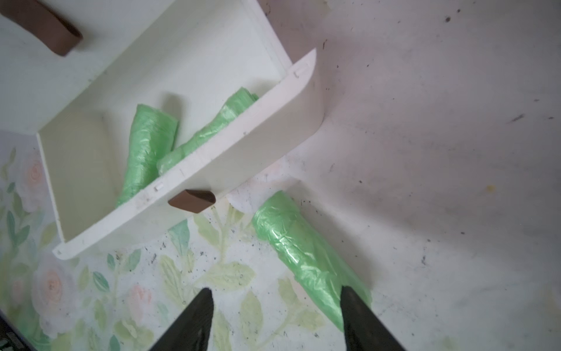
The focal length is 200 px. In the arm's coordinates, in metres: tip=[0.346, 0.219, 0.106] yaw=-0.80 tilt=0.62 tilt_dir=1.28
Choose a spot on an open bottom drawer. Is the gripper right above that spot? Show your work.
Open bottom drawer: at (242, 142)
Going straight down, the gripper lands at: (301, 259)
Error right in the image ≈ -0.033 m
Error up in the image ≈ 0.078 m
Image right, in the arm's axes = (cos(yaw), sin(yaw)) = (cos(-0.80), sin(-0.80)) = (0.697, -0.717)
Image up, in the arm's axes = (-sin(yaw), cos(yaw)) = (0.717, 0.697)
Move = error right × image right + error up × image up = -0.033 × (0.697, -0.717) + 0.078 × (0.717, 0.697) = (0.033, 0.078) m
New position = tip + move = (0.346, 0.219) + (0.033, 0.078) = (0.379, 0.297) m
Length of the move = √(0.033² + 0.078²) = 0.085 m
Lined up (within 0.02 m)? 0.085 ≥ 0.02, so no
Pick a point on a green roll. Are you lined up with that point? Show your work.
Green roll: at (297, 252)
Going straight down, the gripper lands at: (301, 259)
Error right in the image ≈ -0.004 m
Error up in the image ≈ 0.005 m
Image right, in the arm's axes = (cos(yaw), sin(yaw)) = (cos(-0.80), sin(-0.80)) = (0.697, -0.717)
Image up, in the arm's axes = (-sin(yaw), cos(yaw)) = (0.717, 0.697)
Move = error right × image right + error up × image up = -0.004 × (0.697, -0.717) + 0.005 × (0.717, 0.697) = (0.001, 0.006) m
New position = tip + move = (0.346, 0.219) + (0.001, 0.006) = (0.347, 0.225) m
Length of the move = √(0.001² + 0.006²) = 0.006 m
Lined up (within 0.02 m)? 0.006 < 0.02, so yes
